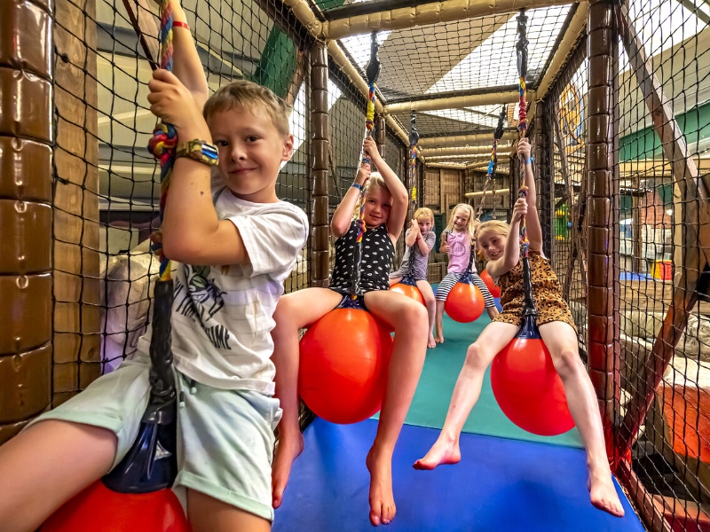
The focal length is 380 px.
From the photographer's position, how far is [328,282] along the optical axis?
1841 millimetres

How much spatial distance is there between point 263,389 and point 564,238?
3.84 metres

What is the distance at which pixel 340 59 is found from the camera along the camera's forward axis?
2.05 m

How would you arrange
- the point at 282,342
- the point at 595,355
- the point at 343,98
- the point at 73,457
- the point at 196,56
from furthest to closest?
the point at 343,98 → the point at 595,355 → the point at 282,342 → the point at 196,56 → the point at 73,457

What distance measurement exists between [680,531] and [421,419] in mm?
1001

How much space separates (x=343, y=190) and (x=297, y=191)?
3.42 feet

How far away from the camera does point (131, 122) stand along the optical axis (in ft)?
7.56

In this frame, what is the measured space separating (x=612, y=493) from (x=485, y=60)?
2676mm

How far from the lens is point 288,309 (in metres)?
1.09

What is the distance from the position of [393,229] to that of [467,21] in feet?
4.93

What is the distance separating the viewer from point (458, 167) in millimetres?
6980

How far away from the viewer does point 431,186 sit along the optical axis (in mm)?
7000

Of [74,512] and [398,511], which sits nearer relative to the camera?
[74,512]

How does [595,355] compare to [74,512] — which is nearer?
[74,512]

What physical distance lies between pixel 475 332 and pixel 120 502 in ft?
11.5

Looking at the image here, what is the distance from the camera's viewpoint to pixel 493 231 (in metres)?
2.06

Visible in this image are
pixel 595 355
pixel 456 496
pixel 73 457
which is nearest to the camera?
pixel 73 457

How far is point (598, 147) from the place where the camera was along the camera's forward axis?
1.58m

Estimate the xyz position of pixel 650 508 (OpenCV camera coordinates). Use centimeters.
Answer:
(107, 88, 138)

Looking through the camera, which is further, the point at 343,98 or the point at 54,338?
the point at 343,98

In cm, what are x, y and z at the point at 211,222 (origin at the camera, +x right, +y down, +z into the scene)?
(-24, -7, 63)

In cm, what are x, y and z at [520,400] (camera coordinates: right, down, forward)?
(56, 45, 129)

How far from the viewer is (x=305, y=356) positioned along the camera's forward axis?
1083 millimetres
